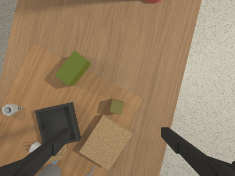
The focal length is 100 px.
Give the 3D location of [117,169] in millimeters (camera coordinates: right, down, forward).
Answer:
(-1, 276, 348)

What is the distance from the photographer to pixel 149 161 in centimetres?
35.2

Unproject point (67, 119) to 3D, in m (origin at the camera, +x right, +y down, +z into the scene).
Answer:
(-0.161, 0.103, 0.334)

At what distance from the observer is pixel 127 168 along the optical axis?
0.349m

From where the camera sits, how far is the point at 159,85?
0.347 meters

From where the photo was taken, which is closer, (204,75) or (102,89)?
(102,89)

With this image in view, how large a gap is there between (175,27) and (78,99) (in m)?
0.401

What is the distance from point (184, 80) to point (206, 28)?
587 mm

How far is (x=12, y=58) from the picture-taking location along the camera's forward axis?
1.077 feet

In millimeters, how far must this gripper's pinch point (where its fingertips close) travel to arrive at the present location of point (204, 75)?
1335

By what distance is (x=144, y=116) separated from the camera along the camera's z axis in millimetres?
348

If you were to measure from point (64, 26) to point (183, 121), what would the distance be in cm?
127.0

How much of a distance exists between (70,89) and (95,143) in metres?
0.187

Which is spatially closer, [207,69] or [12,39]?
[12,39]

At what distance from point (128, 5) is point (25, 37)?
0.346 meters

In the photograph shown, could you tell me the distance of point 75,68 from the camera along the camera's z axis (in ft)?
0.944

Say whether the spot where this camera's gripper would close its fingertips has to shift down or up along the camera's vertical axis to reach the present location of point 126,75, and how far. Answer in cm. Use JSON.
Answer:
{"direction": "up", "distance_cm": 9.3}

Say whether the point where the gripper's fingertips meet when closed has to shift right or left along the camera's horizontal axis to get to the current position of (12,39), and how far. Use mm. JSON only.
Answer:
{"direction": "left", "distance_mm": 331}

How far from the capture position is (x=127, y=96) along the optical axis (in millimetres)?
343

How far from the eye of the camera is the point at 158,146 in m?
0.352

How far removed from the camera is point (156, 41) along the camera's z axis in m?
0.344

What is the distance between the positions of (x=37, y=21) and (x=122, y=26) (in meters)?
0.270

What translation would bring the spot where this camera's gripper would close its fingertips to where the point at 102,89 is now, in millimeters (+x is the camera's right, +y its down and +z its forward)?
(-47, -45, 220)

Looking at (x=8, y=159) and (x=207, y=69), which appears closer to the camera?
(x=8, y=159)

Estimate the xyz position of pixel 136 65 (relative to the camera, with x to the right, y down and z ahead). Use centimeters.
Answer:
(6.2, -7.7, 34.3)
